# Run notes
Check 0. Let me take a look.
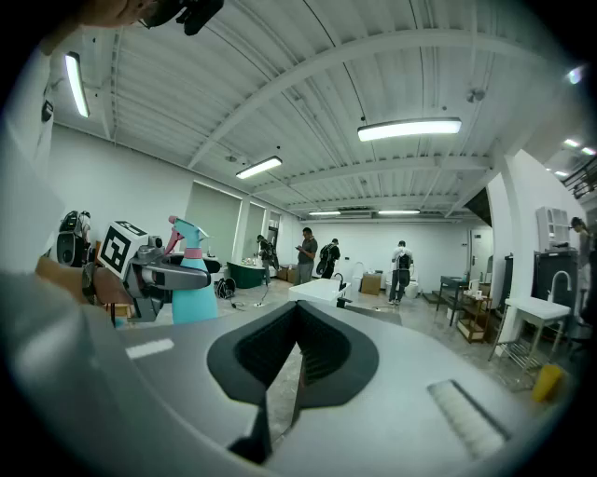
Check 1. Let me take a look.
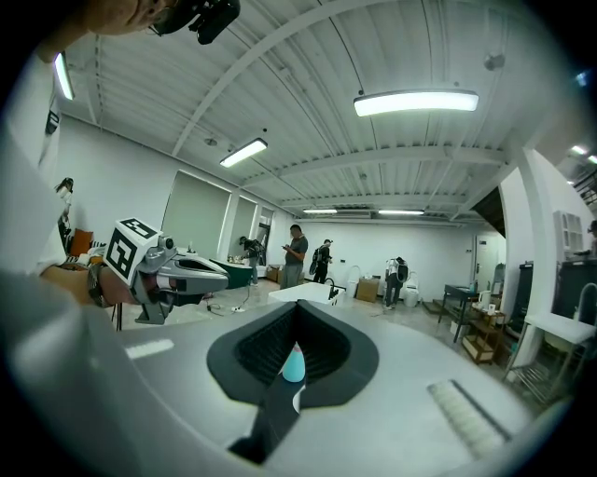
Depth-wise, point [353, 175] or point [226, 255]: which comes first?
Point [353, 175]
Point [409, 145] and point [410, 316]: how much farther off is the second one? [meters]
1.00 m
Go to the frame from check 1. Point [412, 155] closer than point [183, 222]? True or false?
True
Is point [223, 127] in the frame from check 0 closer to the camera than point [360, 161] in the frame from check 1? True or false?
True
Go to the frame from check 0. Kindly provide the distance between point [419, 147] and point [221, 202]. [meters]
4.72 m
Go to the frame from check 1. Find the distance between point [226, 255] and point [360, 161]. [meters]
4.03 m
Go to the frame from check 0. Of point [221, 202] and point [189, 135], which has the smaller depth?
Point [189, 135]
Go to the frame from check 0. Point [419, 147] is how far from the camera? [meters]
1.62 m
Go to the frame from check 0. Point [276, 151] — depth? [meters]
2.37 m
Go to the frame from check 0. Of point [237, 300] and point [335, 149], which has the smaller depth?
Point [335, 149]
